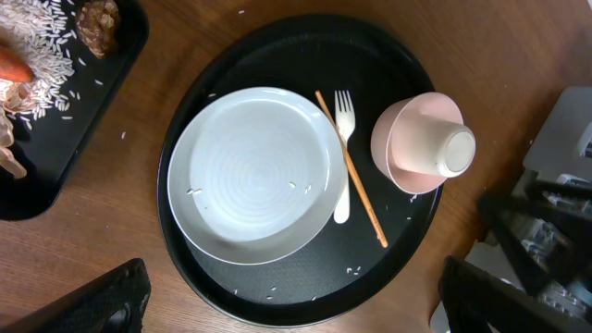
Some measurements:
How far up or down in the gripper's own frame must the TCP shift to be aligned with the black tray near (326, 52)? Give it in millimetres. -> 41 mm up
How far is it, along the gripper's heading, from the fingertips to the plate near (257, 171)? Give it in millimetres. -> 218 mm
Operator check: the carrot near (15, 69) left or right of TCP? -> left
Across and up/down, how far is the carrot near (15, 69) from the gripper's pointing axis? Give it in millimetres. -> 207 mm left, 40 mm up
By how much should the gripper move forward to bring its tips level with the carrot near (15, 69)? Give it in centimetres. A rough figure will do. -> 16 cm
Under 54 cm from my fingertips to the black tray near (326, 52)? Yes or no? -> yes
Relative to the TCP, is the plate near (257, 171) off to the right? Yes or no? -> no
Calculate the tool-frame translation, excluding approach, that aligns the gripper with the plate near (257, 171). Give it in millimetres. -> 43 mm left, 75 mm down
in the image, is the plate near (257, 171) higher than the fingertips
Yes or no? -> yes
